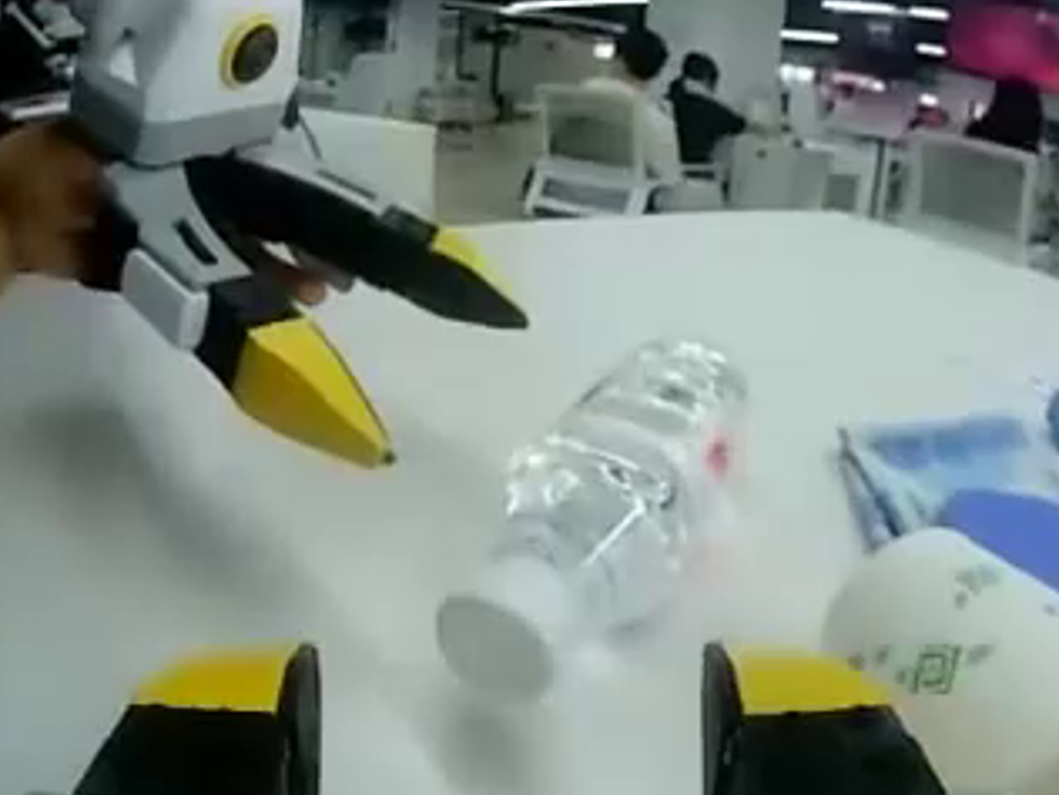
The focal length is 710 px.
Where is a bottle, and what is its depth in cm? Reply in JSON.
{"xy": [614, 498], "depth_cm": 18.2}
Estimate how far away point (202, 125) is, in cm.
21.7
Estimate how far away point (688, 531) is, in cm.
19.7
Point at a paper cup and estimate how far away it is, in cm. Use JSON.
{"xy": [1040, 709], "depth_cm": 8.3}
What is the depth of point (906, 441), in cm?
28.3
